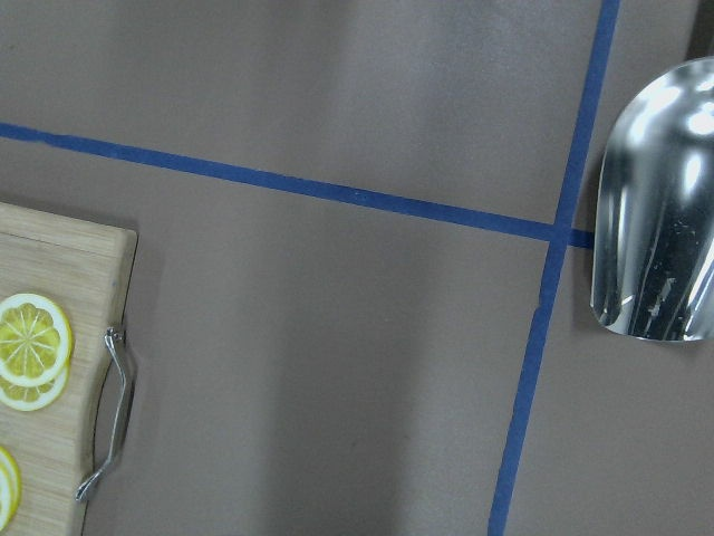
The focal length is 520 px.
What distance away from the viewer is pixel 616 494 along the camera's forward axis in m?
0.300

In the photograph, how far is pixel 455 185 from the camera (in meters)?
0.312

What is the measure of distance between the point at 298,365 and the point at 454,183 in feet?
0.489

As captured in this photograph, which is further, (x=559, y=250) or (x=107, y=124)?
(x=107, y=124)

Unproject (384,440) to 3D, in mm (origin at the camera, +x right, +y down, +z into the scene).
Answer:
(16, 108, 319)

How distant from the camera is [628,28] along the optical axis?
0.978ft

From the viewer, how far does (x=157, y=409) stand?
0.339 m

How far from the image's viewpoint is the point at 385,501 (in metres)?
0.319

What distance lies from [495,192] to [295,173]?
12.4 centimetres

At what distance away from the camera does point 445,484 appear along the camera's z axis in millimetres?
314

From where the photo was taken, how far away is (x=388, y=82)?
0.318m

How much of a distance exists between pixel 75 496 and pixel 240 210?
8.42 inches

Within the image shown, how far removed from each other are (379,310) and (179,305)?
132mm

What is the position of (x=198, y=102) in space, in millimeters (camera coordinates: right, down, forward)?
(-104, -106, 335)

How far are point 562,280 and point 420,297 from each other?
0.084 m

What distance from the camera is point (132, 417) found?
1.121ft

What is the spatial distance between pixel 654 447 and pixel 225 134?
32.1 cm

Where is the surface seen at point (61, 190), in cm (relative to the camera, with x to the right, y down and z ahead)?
(-20.0, -5.1, 34.8)

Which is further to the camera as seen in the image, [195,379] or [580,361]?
[195,379]

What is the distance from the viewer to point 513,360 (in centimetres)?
30.8

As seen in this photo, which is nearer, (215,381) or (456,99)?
(456,99)
